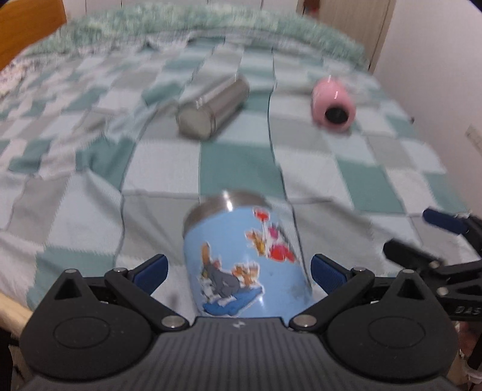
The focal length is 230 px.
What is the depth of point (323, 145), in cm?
34.0
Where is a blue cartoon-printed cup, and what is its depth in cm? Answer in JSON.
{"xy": [241, 258], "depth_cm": 13.0}
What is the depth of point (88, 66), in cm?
53.3
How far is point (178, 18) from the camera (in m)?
0.685
